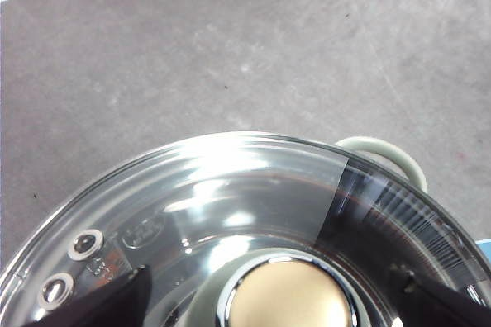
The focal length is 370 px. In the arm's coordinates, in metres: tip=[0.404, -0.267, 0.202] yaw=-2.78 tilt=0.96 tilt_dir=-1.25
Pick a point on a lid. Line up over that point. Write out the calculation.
Lid: at (269, 237)
Going straight down, the gripper lands at: (270, 274)
Gap right in the picture ≈ 0.006 m
Gap up in the picture ≈ 0.072 m
Picture right, in the arm's axes = (cos(yaw), sin(yaw)) = (cos(-2.78), sin(-2.78)) = (-0.935, -0.354)
Picture up, in the arm's axes = (-sin(yaw), cos(yaw)) = (0.354, -0.935)
Move = gap right × picture right + gap up × picture up = 0.006 × (-0.935, -0.354) + 0.072 × (0.354, -0.935) = (0.020, -0.069) m
Target = tip + move = (0.404, -0.267) + (0.020, -0.069) = (0.424, -0.336) m
Length of the move = √(0.020² + (-0.069)²) = 0.072 m
Already lined up (within 0.02 m)? 0.072 ≥ 0.02, so no
